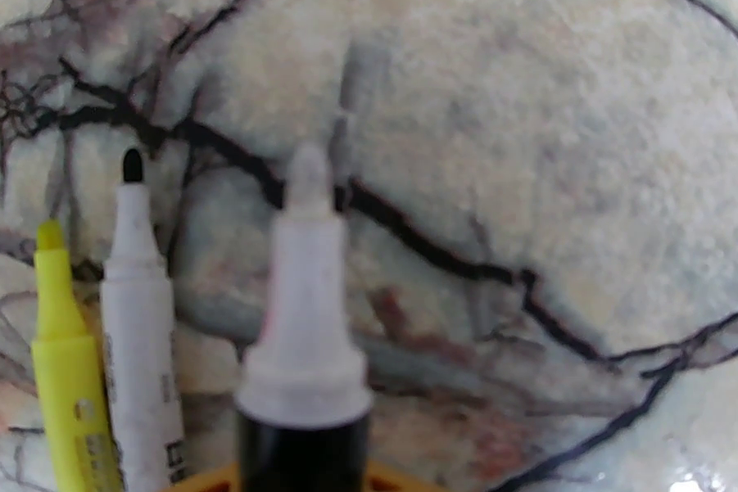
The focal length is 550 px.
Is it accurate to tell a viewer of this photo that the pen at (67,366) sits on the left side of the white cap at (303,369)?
Yes
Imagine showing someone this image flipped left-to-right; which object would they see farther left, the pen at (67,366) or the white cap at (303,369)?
The white cap
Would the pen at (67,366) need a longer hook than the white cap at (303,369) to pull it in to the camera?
Yes
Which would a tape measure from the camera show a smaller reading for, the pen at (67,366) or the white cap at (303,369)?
The white cap
